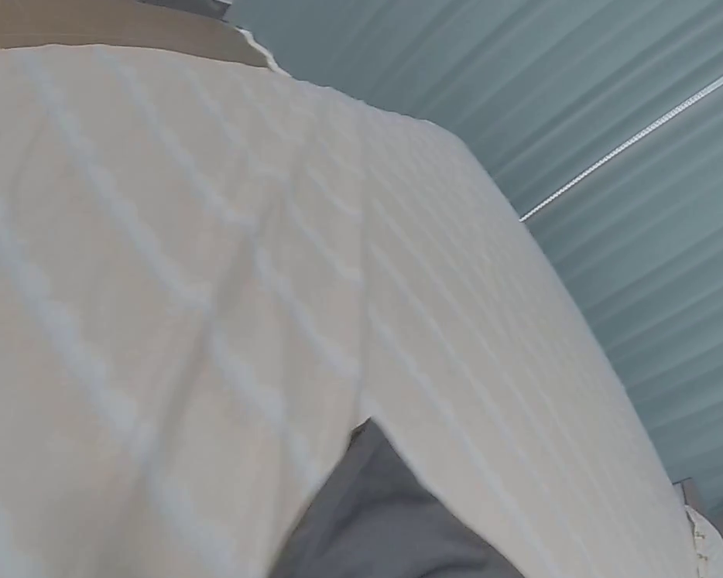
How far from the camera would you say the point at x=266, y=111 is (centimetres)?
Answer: 43.4
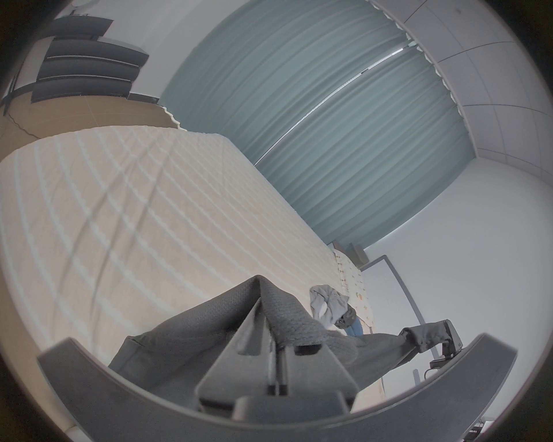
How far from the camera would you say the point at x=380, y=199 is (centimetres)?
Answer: 147.8
